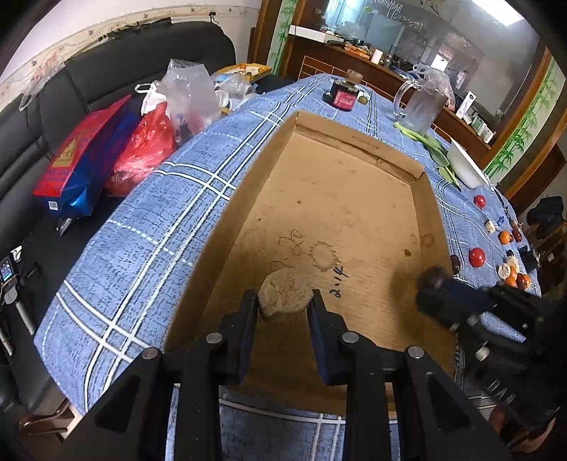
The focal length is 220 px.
Assess if the spot at <302, 114> is at a larger distance from the camera than the spot at <252, 208>. Reply YES or NO.

YES.

Tell me if the spot at <426, 116> is beyond 74 cm from the camera. Reply YES or NO.

NO.

How far back from the lens is the spot at <428, 348>? Use cm. Answer in a sentence.

I'd estimate 14.8 cm.

